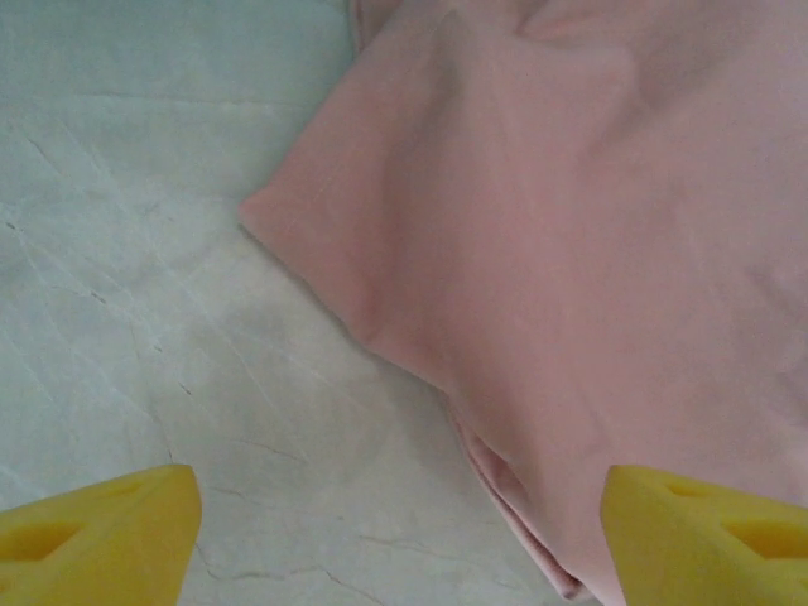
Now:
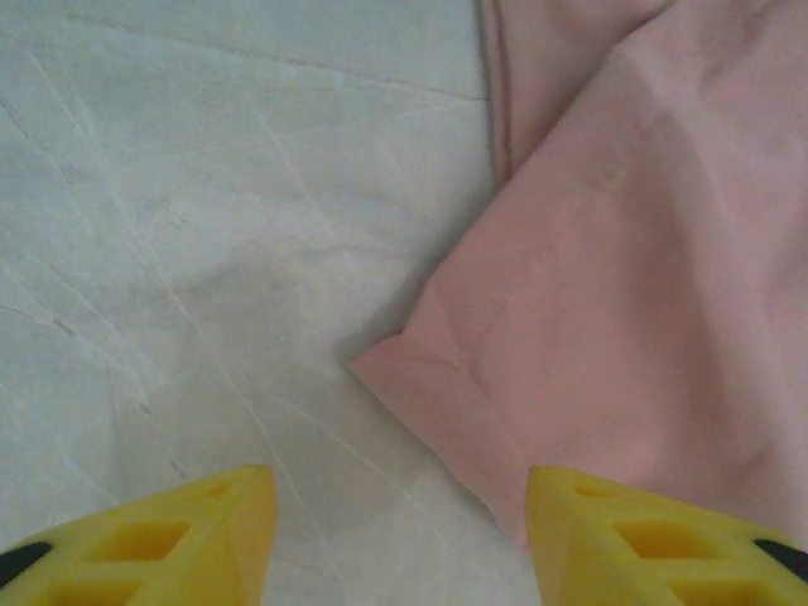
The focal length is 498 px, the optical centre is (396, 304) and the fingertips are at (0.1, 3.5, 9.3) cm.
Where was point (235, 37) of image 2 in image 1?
[193, 91]
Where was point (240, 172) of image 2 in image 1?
[206, 181]
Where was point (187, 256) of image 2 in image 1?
[175, 243]
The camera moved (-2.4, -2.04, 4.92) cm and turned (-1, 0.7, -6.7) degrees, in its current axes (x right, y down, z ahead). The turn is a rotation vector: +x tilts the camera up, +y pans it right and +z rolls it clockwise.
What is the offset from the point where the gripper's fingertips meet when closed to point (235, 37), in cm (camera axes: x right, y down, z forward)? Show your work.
In image 1: (193, 91)
Lens distortion: small
With the camera's turn undone = (193, 91) rotated by (1, -0.7, 6.7) degrees = (211, 57)
Parallax in x = 211 - 235 = -24 px
Pixels from centre = 211 - 396 = -185 px
Depth = (focal length * move right - pixels from centre * move ahead) / parallax = (498 * (-2.4) - (-185) * 4.92) / (-24) = (-1195.2 - (-910.2)) / (-24) = -285 / (-24) = 11.9 cm
Right of the camera = (x - centre x) * depth / focal length = (235 - 396) * 11.9 / 498 = -3.8 cm
Down from the camera = (y - centre y) * depth / focal length = (37 - 304) * 11.9 / 498 = -6.4 cm
Offset = (right, down, depth) - fingertips = (-3.8, -6.4, 11.9) - (0.1, 3.5, 9.3) = (-3.9, -9.9, 2.6) cm
If I closed now, would that point be between the fingertips? no
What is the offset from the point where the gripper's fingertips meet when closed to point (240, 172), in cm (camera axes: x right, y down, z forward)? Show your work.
In image 1: (206, 181)
Lens distortion: small
With the camera's turn undone = (206, 181) rotated by (1, -0.7, 6.7) degrees = (214, 149)
Parallax in x = 214 - 240 = -26 px
Pixels from centre = 214 - 396 = -182 px
Depth = (focal length * move right - pixels from centre * move ahead) / parallax = (498 * (-2.4) - (-182) * 4.92) / (-26) = (-1195.2 - (-895.44)) / (-26) = -299.76 / (-26) = 11.5 cm
Right of the camera = (x - centre x) * depth / focal length = (240 - 396) * 11.5 / 498 = -3.6 cm
Down from the camera = (y - centre y) * depth / focal length = (172 - 304) * 11.5 / 498 = -3.0 cm
Offset = (right, down, depth) - fingertips = (-3.6, -3.0, 11.5) - (0.1, 3.5, 9.3) = (-3.7, -6.5, 2.2) cm
If I closed now, would that point be between the fingertips? no
